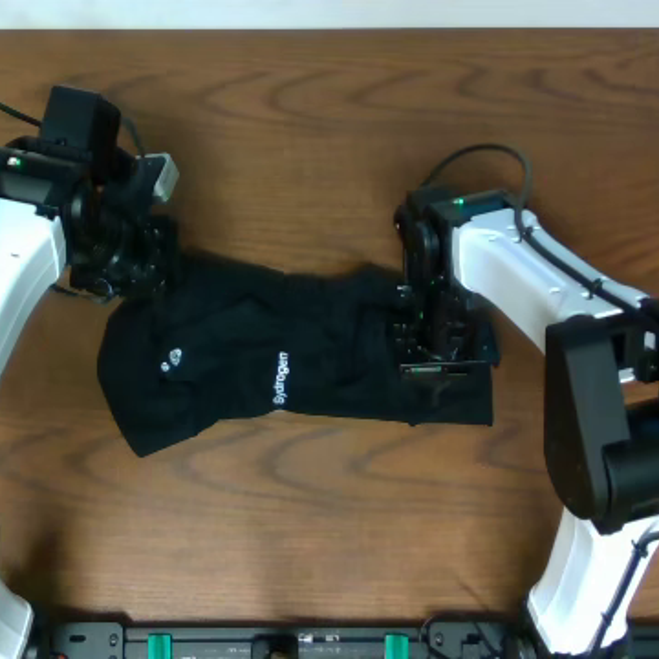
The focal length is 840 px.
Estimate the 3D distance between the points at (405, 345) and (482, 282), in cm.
19.2
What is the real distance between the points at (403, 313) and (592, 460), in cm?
37.8
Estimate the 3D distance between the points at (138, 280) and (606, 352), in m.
0.378
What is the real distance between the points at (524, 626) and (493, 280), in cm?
30.7
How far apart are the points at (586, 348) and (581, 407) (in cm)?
3.5
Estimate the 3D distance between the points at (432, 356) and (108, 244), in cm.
35.0
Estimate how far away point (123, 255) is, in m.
0.694
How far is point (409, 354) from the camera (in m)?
0.831
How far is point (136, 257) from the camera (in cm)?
70.8
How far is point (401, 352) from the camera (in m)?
0.833
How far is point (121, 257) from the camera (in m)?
0.693
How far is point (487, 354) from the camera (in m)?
0.827
